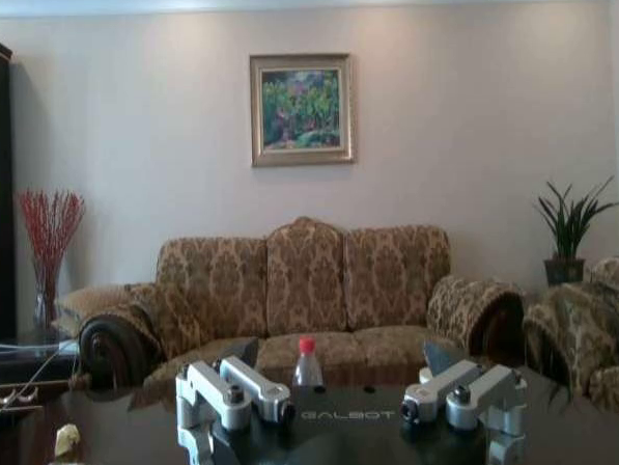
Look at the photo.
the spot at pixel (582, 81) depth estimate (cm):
270
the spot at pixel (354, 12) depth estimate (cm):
270
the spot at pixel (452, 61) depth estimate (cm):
269
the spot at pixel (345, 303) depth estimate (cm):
227
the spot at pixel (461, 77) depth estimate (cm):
269
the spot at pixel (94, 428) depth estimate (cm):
96
